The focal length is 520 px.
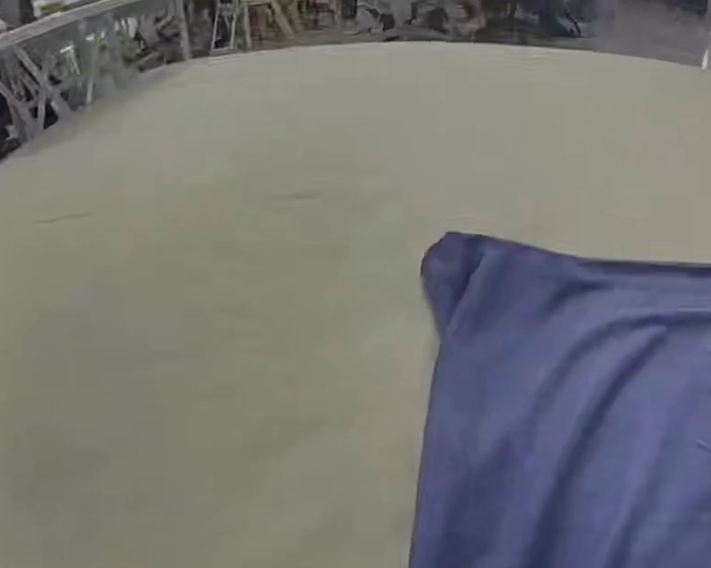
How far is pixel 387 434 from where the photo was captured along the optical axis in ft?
0.96

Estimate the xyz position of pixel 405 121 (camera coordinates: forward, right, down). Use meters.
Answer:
(0.738, 0.065, -0.239)

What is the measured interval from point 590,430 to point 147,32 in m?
5.20

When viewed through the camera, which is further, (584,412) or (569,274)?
(569,274)

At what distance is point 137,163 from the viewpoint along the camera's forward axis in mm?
754

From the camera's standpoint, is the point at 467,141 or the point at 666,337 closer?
the point at 666,337

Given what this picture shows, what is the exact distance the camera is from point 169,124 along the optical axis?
90.3 cm

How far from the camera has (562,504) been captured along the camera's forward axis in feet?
0.78

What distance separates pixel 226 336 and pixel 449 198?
0.871ft

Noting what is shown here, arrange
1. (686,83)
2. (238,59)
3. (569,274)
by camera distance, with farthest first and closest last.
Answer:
1. (238,59)
2. (686,83)
3. (569,274)

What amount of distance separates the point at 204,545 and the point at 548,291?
28.7 centimetres

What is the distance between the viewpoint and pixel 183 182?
0.65 metres

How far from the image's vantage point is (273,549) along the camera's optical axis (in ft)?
0.80

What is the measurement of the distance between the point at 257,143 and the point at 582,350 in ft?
1.85

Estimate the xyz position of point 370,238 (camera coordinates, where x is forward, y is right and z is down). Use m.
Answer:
(0.472, 0.013, -0.042)

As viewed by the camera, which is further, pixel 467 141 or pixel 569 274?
pixel 467 141

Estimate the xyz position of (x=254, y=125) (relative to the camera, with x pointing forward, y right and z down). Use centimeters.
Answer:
(80.6, -16.6, -25.2)

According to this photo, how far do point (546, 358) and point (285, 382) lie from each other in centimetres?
17.3

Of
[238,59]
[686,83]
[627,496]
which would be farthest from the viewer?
[238,59]

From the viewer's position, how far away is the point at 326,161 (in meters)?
0.64

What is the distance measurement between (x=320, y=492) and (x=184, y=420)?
0.365 feet

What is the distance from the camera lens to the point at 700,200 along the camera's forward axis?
1.599 feet

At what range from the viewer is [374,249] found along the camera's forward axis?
1.497ft
